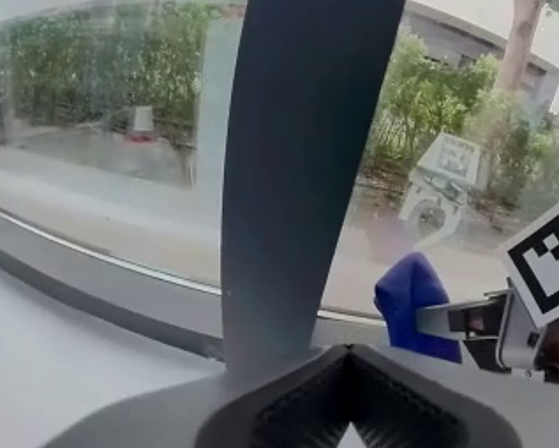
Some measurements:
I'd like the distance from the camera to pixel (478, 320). 17 centimetres
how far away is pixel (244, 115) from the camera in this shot 14 centimetres
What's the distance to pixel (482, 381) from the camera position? 6 centimetres
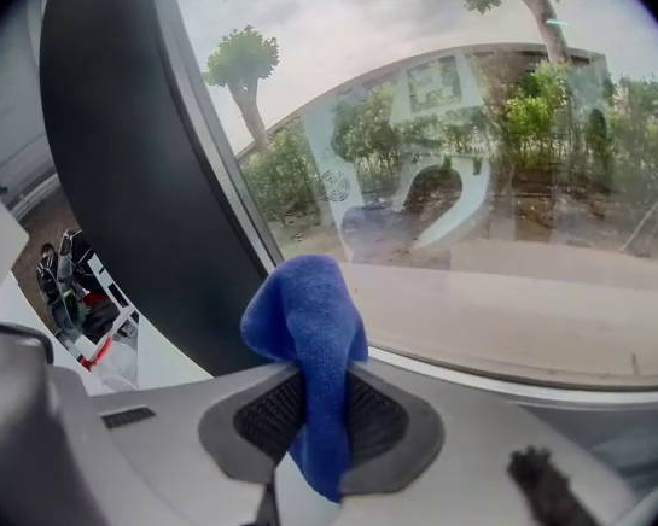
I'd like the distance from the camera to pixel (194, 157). 12 centimetres
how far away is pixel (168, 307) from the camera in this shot 13 centimetres
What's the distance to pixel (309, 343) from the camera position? 9 centimetres
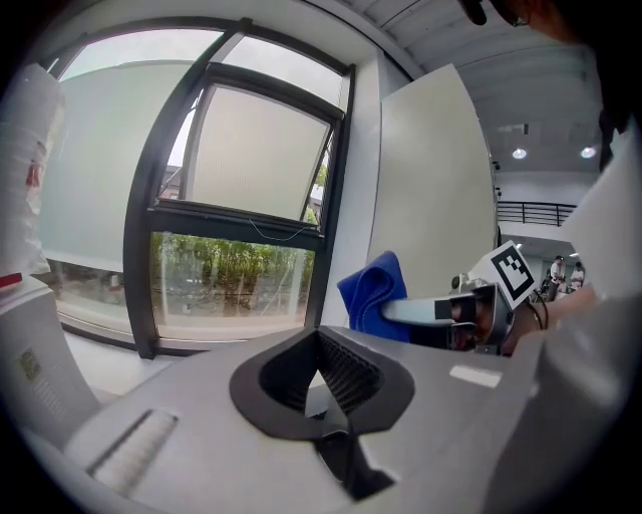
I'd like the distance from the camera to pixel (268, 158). 79 centimetres
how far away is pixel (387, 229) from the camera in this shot 53 centimetres
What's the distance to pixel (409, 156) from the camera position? 45 centimetres
